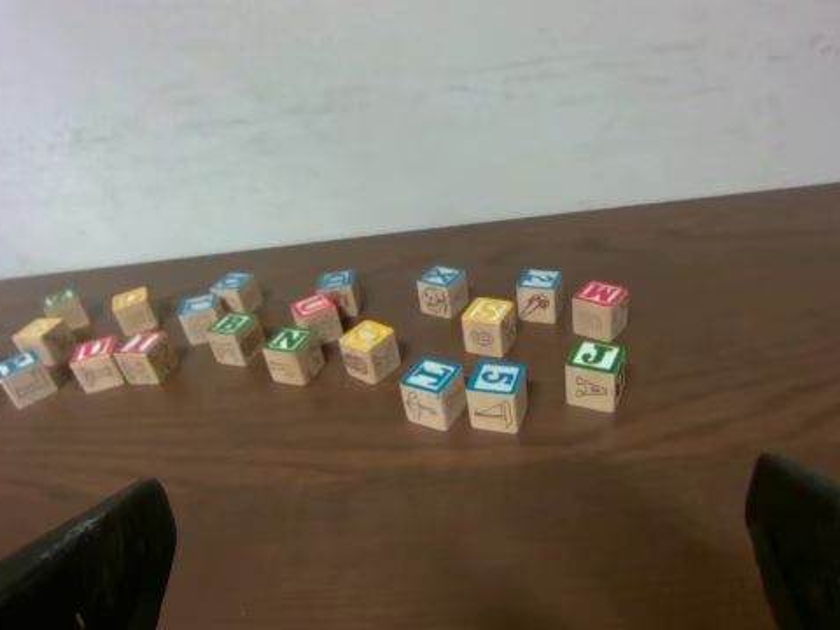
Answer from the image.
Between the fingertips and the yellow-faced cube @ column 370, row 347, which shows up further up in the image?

The yellow-faced cube @ column 370, row 347

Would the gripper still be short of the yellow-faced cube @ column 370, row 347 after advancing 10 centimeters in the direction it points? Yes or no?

Yes

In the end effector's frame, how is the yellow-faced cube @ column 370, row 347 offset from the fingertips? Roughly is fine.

Left by 5 centimeters, then down by 11 centimeters, then forward by 27 centimeters

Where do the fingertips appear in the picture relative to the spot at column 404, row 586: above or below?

Above

